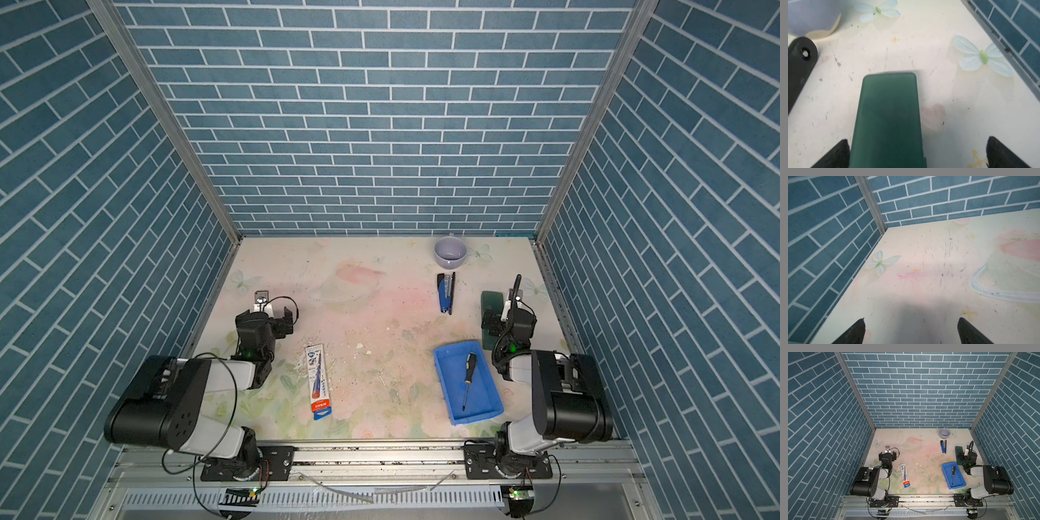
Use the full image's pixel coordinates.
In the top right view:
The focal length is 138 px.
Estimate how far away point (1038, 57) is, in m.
0.259
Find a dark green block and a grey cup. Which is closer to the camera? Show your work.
Dark green block: at (887, 117), depth ~ 14.6 cm
Grey cup: at (794, 1), depth ~ 18.1 cm
Depths: 14.6 < 18.1
Closer: dark green block
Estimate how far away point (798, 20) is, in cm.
20.0
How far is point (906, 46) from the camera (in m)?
0.252
